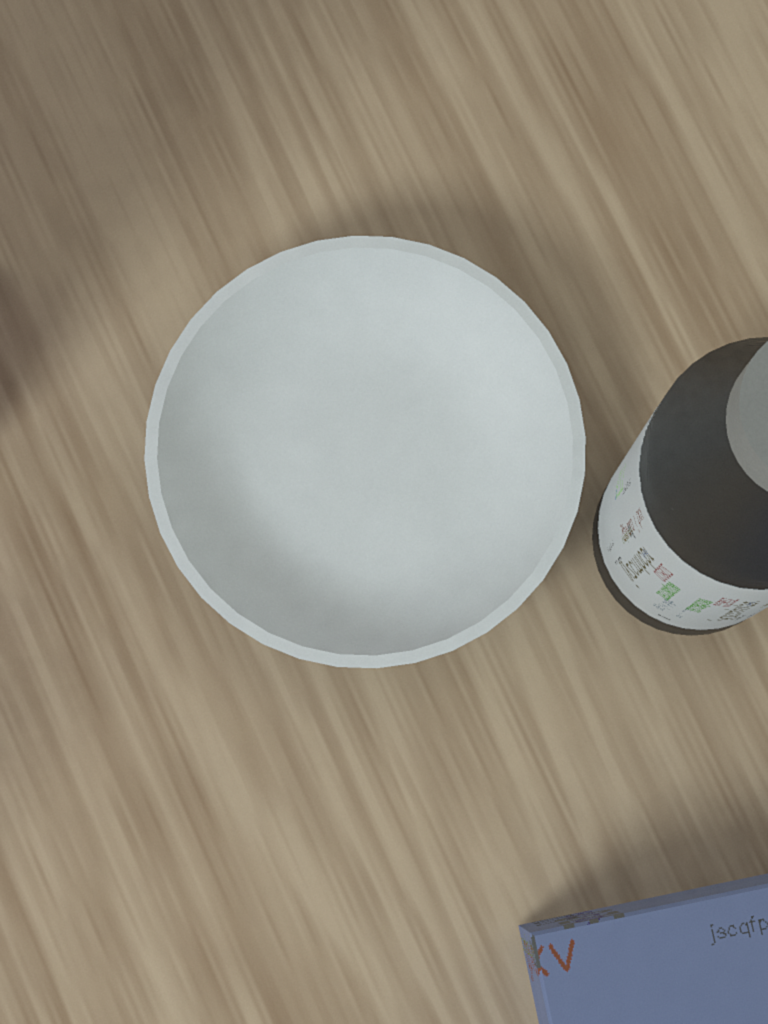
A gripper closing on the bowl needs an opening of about 11cm.
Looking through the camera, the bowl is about 48cm away.
